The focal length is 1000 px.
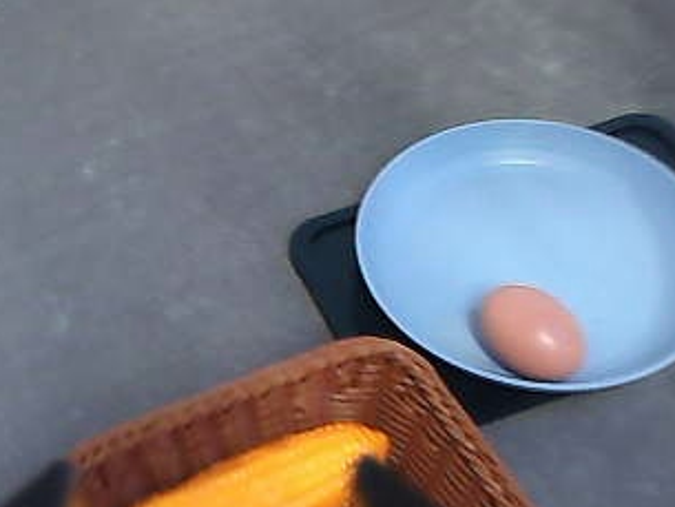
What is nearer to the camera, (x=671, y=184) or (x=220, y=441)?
(x=220, y=441)

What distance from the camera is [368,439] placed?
0.492 meters

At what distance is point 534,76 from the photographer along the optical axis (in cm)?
74.0

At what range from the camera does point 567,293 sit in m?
0.609

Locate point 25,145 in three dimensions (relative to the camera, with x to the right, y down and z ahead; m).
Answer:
(-0.220, -0.077, 0.692)

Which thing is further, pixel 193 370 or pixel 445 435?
pixel 193 370

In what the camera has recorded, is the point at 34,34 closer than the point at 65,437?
No

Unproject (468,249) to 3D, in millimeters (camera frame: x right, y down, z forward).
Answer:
(79, -3, 630)

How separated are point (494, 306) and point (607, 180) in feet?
0.466

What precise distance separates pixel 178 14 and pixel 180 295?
0.923 ft

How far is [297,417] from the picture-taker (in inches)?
20.03

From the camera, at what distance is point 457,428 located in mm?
478

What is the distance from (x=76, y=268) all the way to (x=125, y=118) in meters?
0.140

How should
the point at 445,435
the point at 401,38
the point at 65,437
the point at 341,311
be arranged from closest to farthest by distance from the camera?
the point at 445,435 < the point at 65,437 < the point at 341,311 < the point at 401,38

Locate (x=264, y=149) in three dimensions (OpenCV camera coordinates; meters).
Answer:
(-0.050, -0.072, 0.690)

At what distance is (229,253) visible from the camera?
63.0cm

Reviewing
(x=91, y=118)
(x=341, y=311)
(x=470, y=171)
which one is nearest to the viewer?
(x=341, y=311)

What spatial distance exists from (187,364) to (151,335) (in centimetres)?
3.1

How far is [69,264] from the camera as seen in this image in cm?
62.3

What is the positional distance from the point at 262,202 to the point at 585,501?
0.882 feet

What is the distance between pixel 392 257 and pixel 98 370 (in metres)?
0.189

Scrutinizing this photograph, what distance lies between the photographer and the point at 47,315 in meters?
0.597

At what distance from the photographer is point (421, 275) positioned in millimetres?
615
